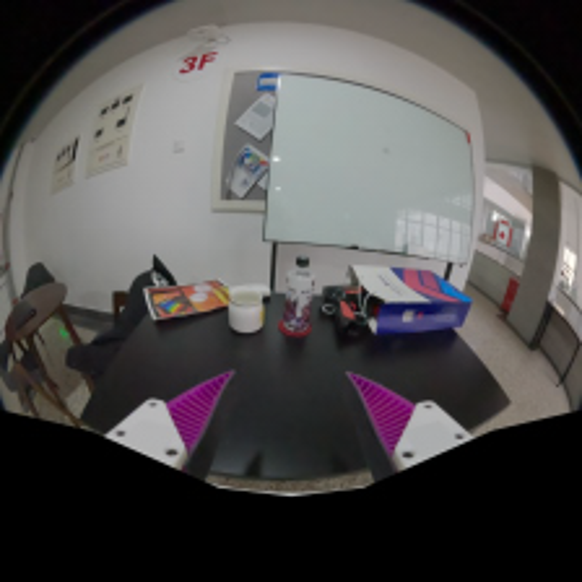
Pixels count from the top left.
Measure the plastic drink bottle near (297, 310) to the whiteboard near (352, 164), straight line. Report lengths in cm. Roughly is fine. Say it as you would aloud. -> seventy-five centimetres
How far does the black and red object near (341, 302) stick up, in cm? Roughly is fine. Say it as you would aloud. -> seven centimetres
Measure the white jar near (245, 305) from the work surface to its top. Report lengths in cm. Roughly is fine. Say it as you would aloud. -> nine centimetres
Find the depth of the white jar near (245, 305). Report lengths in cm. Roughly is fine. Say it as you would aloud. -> fifty-two centimetres
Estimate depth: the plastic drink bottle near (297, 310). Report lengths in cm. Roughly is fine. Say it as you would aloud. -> fifty-five centimetres
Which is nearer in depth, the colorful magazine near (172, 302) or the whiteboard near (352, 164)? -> the colorful magazine
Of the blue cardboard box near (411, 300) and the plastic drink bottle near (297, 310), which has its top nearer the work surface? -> the blue cardboard box
